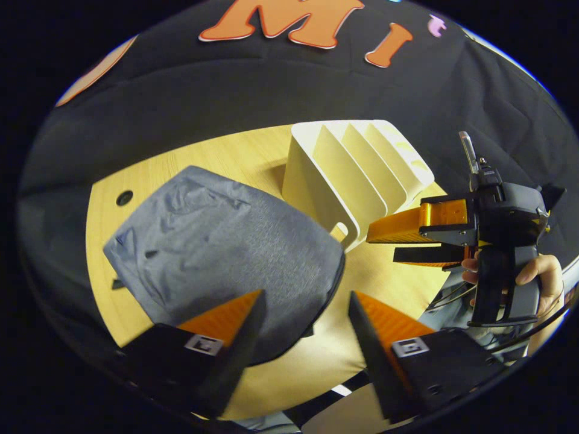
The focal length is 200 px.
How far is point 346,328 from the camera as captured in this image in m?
0.311

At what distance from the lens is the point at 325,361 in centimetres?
27.0

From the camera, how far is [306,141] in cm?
38.9

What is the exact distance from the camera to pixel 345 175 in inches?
14.82

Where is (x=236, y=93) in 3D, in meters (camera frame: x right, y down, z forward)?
(-0.156, -0.390, 0.422)

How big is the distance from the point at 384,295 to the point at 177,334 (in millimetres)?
415

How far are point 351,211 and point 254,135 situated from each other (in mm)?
442

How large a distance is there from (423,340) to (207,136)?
0.673 meters

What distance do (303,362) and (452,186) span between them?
4.852ft

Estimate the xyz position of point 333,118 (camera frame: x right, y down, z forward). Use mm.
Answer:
(174, -473, 699)

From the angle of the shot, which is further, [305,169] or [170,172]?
[170,172]

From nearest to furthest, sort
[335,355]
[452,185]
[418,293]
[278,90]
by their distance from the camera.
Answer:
[335,355] → [418,293] → [278,90] → [452,185]

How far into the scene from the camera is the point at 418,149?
106.0cm

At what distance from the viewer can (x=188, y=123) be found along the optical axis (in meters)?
0.437

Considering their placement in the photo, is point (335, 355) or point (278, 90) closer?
point (335, 355)

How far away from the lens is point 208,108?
16.65 inches

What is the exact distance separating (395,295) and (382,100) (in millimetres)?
870

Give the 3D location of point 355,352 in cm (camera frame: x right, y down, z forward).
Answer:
(12.7, 31.4, 28.4)

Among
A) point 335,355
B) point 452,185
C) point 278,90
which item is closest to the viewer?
point 335,355

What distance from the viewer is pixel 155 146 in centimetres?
43.4

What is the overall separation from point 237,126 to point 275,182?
0.276m

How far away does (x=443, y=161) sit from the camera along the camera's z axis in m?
0.966

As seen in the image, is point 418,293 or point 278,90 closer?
point 418,293
